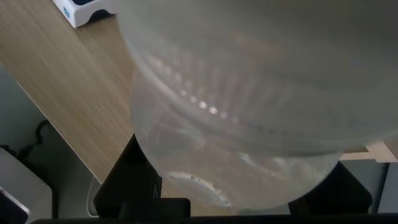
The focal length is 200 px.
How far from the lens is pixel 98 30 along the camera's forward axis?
43.1cm

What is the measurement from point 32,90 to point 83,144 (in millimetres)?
126

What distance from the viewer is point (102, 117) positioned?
0.383 meters

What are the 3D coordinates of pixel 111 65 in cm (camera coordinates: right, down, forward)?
(-18.2, -9.4, 42.0)

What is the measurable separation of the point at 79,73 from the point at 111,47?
9.0 cm

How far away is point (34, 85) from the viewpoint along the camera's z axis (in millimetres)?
349

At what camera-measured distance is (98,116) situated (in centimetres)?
38.0

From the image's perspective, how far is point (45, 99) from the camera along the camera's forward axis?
350 millimetres

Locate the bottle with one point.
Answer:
[249,93]

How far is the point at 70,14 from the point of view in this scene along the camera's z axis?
0.393m

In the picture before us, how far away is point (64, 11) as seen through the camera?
15.66 inches

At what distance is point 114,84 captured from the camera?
1.350 feet

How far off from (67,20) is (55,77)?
0.422 ft

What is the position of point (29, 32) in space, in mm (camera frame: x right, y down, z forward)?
(-312, -144, 370)

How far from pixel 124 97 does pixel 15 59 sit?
0.618 ft
